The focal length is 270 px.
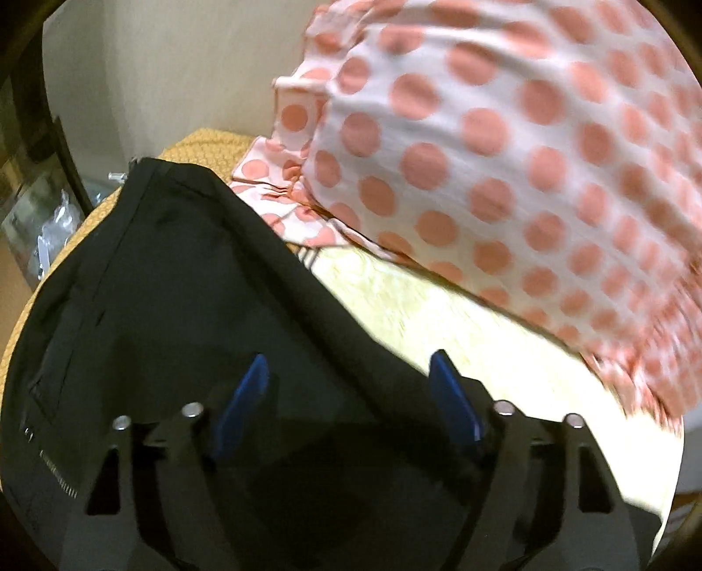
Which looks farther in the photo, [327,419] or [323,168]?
[323,168]

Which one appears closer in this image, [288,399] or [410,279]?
[288,399]

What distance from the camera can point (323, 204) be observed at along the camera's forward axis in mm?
189

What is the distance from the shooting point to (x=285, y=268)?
0.149 m

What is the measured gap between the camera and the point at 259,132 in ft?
0.924

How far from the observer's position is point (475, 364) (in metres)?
0.167

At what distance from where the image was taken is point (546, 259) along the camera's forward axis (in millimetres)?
142

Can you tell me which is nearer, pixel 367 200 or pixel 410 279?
pixel 367 200

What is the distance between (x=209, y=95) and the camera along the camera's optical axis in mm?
254

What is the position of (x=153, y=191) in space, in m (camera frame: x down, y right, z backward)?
(-0.078, -0.159, -0.166)

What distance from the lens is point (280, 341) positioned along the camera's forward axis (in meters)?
0.138

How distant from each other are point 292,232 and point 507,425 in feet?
0.581

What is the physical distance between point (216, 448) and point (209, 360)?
2.73 inches

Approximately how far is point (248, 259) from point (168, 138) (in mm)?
369

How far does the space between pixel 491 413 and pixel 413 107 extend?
0.143m

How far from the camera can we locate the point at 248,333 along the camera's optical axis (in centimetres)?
13.4

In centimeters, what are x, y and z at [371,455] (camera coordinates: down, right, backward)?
(8.2, 1.1, -11.3)

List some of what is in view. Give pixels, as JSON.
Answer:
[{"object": "zipper", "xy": [57, 475]}]
